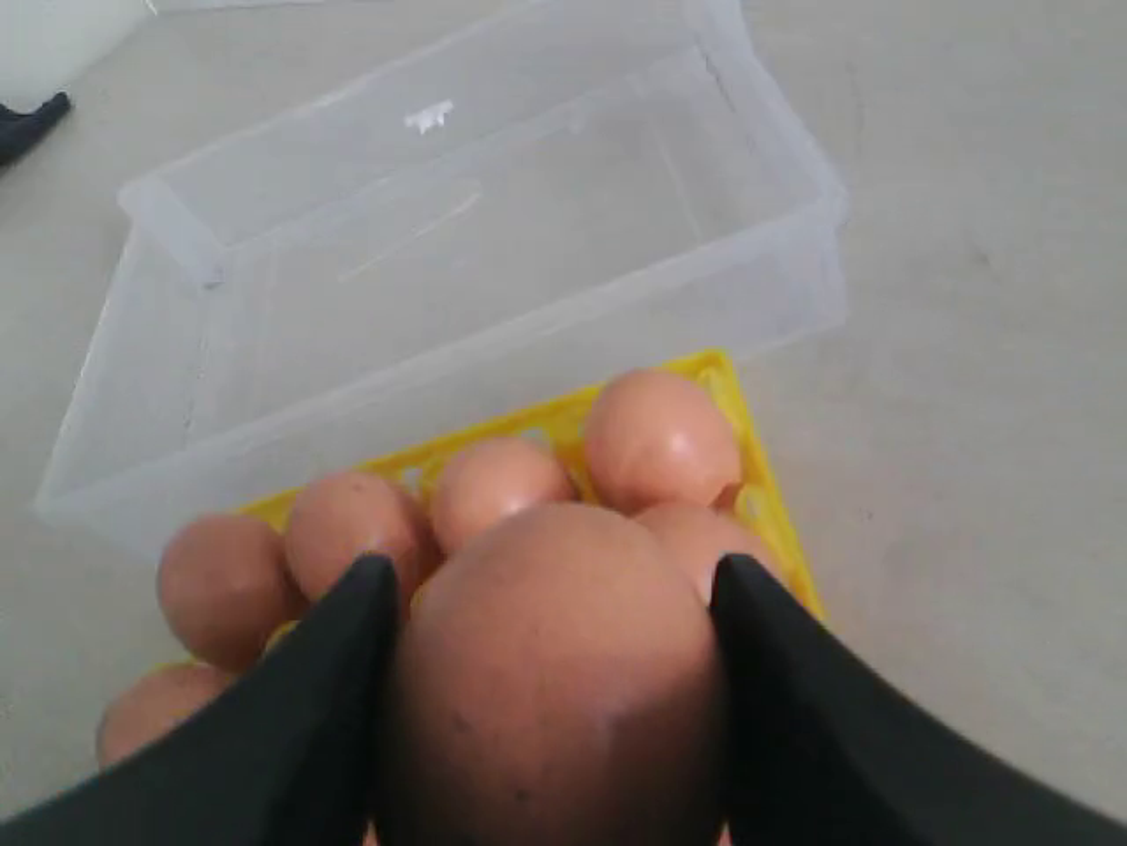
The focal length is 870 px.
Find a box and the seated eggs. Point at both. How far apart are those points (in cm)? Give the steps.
Box: pixel (530, 337), depth ~ 28.7 cm
Seated eggs: pixel (655, 439), depth ~ 22.2 cm
Offset across the image ~ 4.6 cm
Depth offset = 28.7 - 22.2 = 6.5 cm
Distance = sqrt(offset across the image**2 + depth offset**2) = sqrt(4.6**2 + 6.5**2) = 8.0 cm
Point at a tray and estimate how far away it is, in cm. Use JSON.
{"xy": [756, 462], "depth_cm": 24.8}
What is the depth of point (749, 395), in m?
0.307
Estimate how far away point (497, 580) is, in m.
0.095
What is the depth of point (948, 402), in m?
0.275
